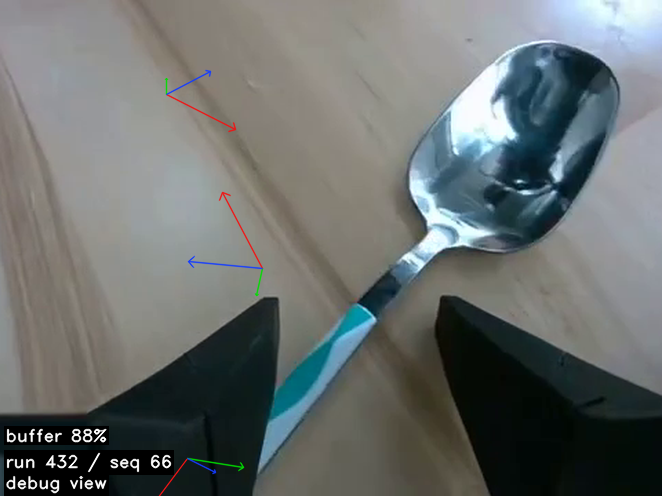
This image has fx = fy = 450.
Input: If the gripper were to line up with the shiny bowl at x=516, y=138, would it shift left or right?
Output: Right
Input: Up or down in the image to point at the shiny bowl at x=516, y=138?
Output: Up
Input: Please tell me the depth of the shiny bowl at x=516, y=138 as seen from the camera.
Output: 100 mm
